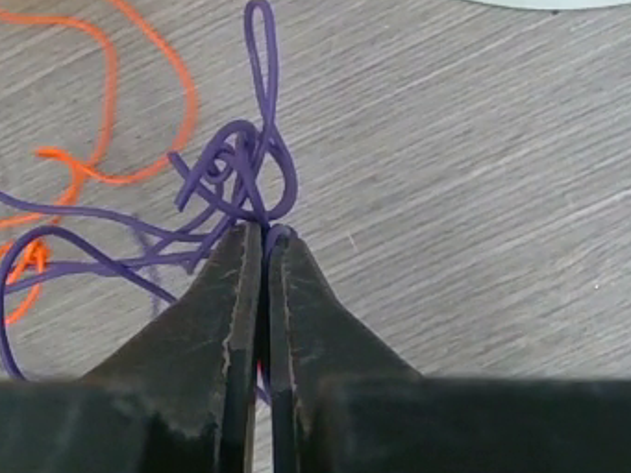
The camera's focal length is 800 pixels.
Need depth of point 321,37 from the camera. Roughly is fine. 298 millimeters
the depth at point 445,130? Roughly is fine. 295 millimeters
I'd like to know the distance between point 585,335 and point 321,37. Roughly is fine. 144 millimeters
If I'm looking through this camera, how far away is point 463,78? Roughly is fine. 294 millimeters
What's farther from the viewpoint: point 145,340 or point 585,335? point 585,335
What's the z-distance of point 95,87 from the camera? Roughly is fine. 305 millimeters
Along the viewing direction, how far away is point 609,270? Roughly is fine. 290 millimeters
